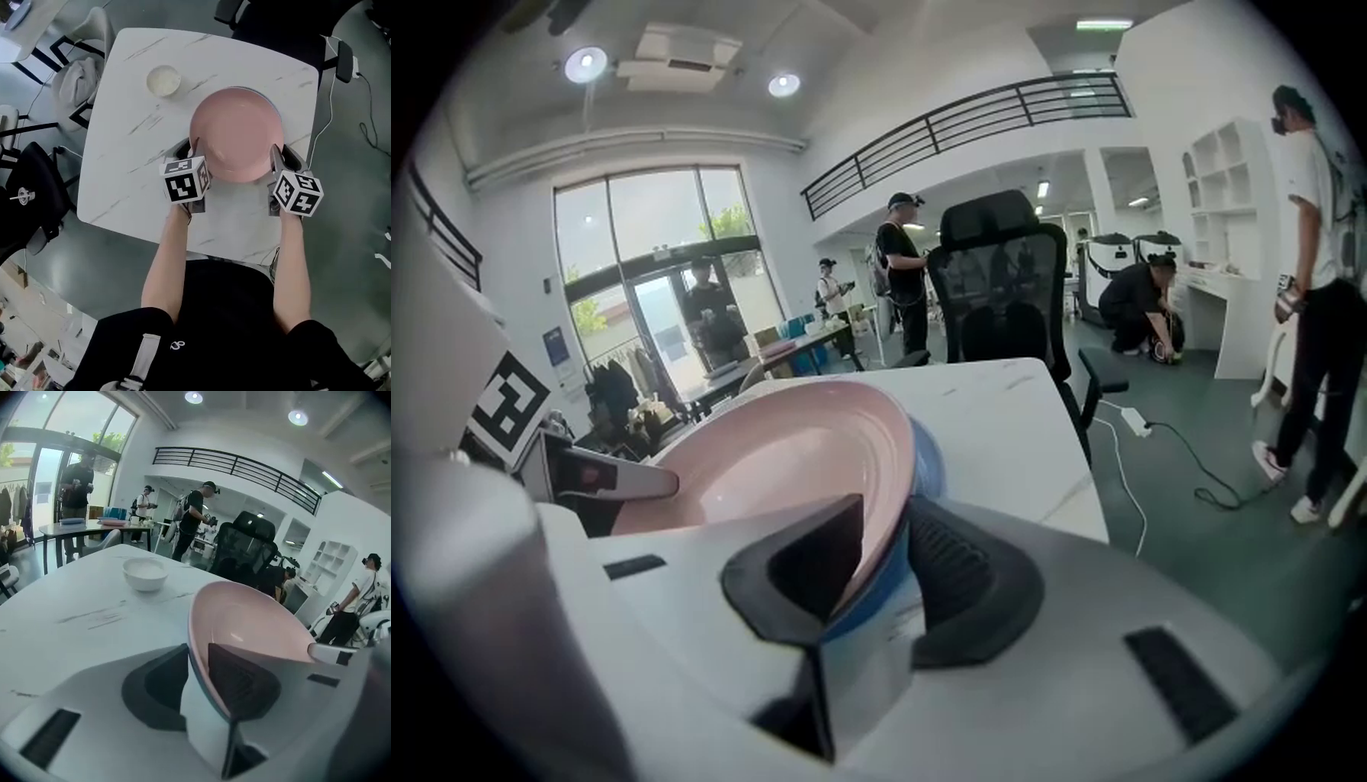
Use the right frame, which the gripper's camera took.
**When you look at this picture and think about how far things are from the camera, which would you say is nearer, the surface at [838, 229] or the surface at [875, 360]?**
the surface at [875, 360]

**Tell me the distance from the viewpoint to the surface at [973, 261].**
~0.75 meters

**Would you say the surface at [855, 252] or the surface at [999, 214] is farther from the camera?**
the surface at [855, 252]

**Is the surface at [846, 218] more remote from the camera than the surface at [1051, 266]?**
yes

**Say how far the surface at [875, 360] is from the surface at [1051, 266].**
~2.70 meters

